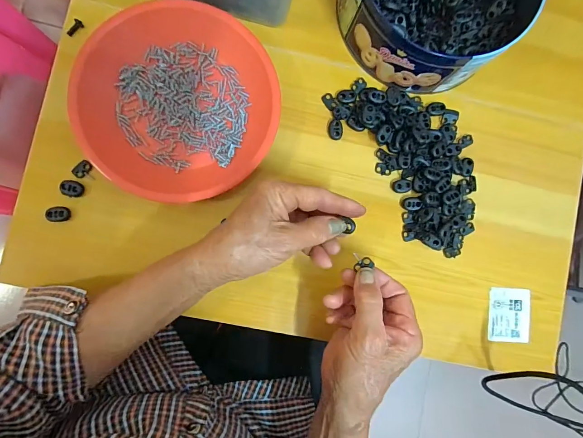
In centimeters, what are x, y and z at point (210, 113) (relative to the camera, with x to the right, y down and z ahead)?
(-8.4, -11.0, 33.9)

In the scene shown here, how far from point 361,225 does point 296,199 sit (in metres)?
0.12

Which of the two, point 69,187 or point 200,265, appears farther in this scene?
point 69,187

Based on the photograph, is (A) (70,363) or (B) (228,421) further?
(B) (228,421)

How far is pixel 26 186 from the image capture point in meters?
0.32

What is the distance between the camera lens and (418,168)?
357 mm

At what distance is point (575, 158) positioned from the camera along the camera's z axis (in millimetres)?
375

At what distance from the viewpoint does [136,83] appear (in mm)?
331

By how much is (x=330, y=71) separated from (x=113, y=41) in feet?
0.72

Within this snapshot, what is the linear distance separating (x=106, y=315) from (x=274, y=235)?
153mm

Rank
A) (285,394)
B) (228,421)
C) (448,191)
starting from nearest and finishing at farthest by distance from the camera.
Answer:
(228,421)
(448,191)
(285,394)

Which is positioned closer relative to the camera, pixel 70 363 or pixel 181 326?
pixel 70 363

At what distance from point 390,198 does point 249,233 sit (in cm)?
18.4

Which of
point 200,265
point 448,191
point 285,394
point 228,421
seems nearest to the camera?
point 200,265

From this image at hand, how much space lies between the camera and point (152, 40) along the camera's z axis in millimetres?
331

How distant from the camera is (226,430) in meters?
0.31

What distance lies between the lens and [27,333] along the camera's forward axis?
258 millimetres

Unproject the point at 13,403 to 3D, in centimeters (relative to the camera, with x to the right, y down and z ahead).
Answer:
(-20.5, 13.5, 24.1)

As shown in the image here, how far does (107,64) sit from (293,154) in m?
0.20

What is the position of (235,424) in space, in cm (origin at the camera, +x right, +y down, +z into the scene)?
(-5.5, 20.3, 32.4)

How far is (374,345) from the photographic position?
26.0cm

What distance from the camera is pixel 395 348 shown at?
0.886 ft

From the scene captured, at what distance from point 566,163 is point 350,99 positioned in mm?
265
